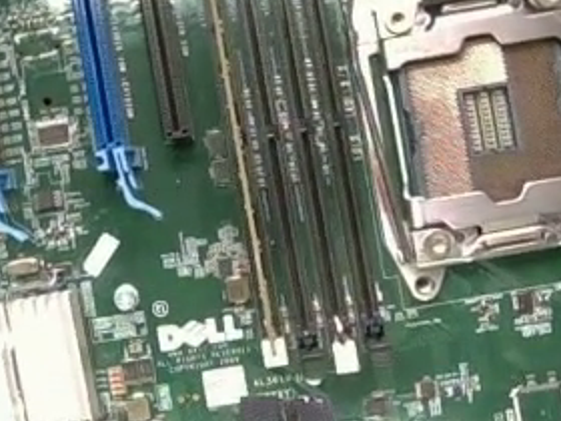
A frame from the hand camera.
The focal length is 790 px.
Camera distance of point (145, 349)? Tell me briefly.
Point (145, 349) sits 24.9 cm from the camera.
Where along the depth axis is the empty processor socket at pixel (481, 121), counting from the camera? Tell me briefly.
Along the camera's viewing axis, the empty processor socket at pixel (481, 121) is 24.7 cm out.
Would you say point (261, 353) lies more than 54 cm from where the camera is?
no
